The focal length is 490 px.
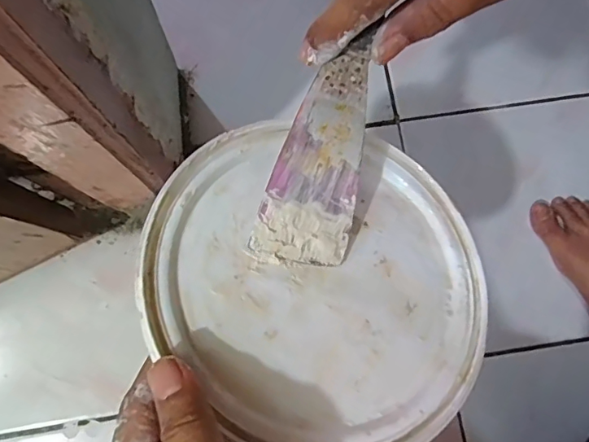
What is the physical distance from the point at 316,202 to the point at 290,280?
4.2cm

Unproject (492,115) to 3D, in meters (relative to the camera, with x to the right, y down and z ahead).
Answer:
(0.261, -0.140, 0.649)

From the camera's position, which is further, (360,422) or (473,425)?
(473,425)

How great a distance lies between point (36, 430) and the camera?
1.841 feet

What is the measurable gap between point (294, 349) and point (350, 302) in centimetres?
3.8

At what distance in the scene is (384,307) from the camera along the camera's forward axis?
259 mm

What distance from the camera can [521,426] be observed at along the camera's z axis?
611 millimetres

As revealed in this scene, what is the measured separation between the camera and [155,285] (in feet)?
0.759

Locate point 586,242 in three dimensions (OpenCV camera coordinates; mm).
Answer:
(347, 26, 593)

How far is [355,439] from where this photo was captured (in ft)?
0.746

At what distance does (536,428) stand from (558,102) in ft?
1.352

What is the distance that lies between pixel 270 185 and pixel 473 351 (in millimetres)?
134

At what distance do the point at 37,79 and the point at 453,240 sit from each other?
23.5 cm

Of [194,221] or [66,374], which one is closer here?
[194,221]

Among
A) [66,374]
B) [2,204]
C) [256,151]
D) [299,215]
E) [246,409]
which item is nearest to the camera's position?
[246,409]

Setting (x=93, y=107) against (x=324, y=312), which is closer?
(x=324, y=312)

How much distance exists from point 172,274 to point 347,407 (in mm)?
104

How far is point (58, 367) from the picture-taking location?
1.876 feet

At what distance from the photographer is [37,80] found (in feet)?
0.776

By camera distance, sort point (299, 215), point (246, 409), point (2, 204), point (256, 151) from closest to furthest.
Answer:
point (246, 409) → point (299, 215) → point (256, 151) → point (2, 204)

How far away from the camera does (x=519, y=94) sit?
2.141 feet

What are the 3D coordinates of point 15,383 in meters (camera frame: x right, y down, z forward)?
(-0.319, 0.185, 0.564)

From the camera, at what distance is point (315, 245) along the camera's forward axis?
0.252 meters
